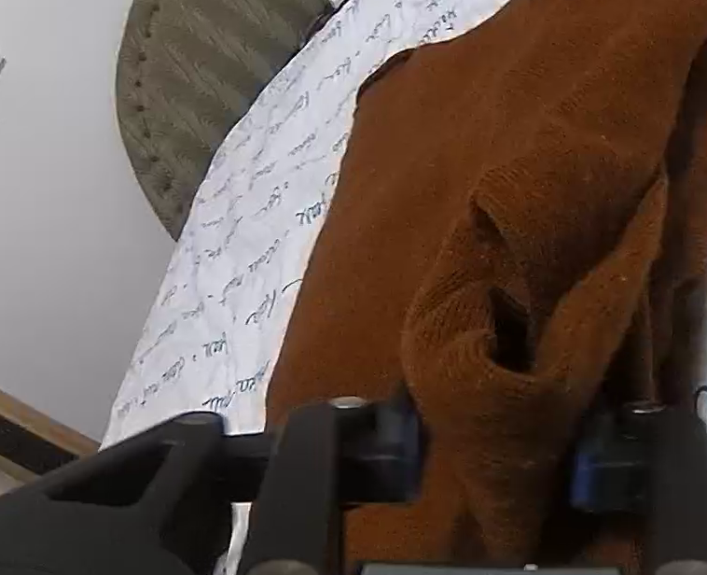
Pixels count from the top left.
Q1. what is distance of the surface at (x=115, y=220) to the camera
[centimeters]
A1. 128.3

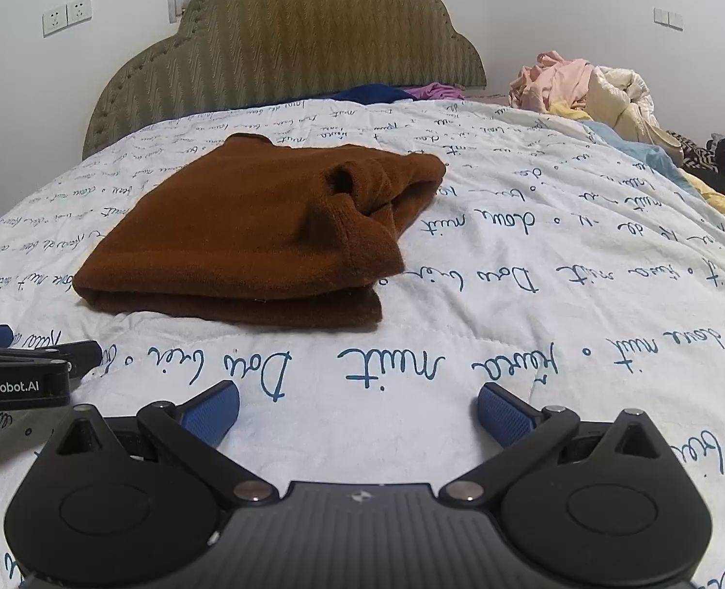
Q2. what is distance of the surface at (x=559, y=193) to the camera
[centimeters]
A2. 28.1

